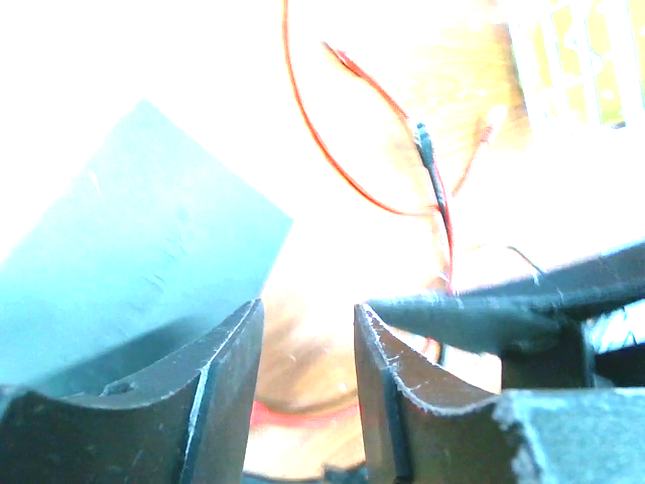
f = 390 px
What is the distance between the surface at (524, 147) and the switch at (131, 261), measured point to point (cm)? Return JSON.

{"result_cm": 47.4}

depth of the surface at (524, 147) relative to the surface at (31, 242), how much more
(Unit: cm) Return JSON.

{"result_cm": 34.0}

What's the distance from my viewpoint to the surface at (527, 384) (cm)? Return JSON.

{"result_cm": 17.7}

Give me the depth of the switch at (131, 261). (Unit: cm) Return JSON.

{"result_cm": 16.5}

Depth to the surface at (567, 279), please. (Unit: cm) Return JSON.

{"result_cm": 14.8}

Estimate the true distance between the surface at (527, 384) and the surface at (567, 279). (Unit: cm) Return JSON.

{"result_cm": 5.8}

